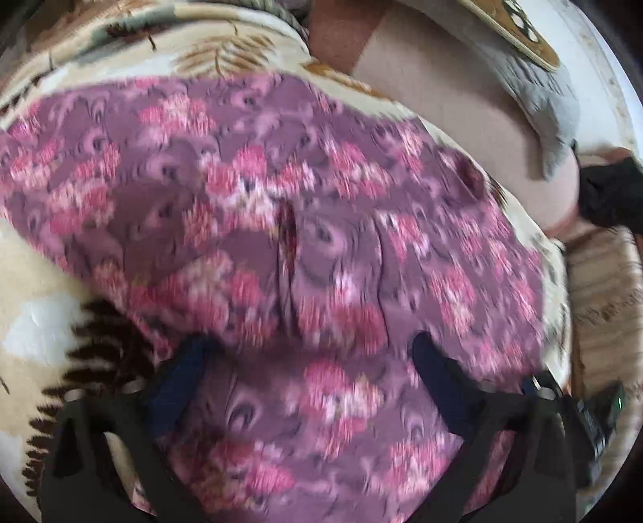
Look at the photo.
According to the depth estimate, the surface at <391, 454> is 0.115 m from the camera.
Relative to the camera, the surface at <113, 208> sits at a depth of 0.099 m.
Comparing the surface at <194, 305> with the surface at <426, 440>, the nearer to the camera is the surface at <194, 305>.
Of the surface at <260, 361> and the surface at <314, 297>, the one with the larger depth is the surface at <314, 297>.
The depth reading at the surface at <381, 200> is 0.173 m.
